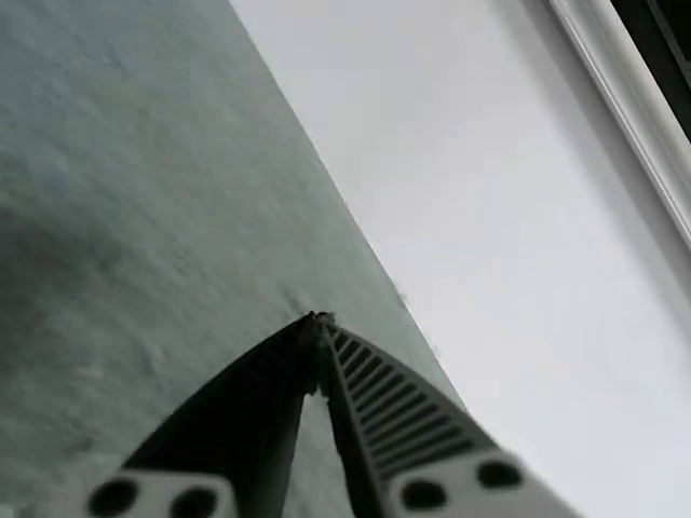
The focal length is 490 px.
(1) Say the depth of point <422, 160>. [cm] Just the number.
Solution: 45.3
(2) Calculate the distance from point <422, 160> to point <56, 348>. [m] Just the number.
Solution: 0.346
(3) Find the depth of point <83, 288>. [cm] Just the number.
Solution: 20.8
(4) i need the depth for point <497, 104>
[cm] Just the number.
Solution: 42.2
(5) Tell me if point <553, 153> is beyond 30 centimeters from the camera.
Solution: yes
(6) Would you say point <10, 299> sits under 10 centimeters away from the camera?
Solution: no
